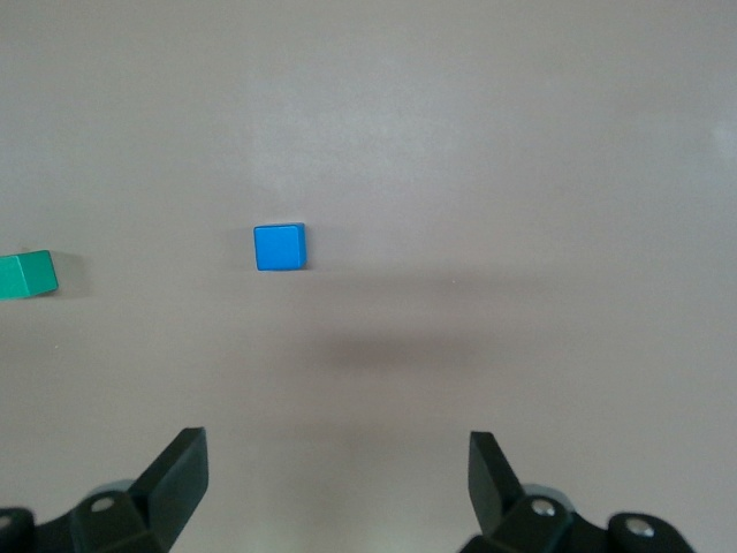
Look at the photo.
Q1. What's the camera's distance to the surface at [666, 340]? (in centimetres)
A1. about 56.1cm

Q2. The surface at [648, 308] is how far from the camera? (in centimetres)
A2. about 55.4cm

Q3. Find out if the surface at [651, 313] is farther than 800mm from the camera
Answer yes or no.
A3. no

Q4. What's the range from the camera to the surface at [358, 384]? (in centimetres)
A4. about 57.7cm

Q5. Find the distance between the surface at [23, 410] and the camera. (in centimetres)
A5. about 59.0cm

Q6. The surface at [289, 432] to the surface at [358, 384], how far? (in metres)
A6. about 0.115m

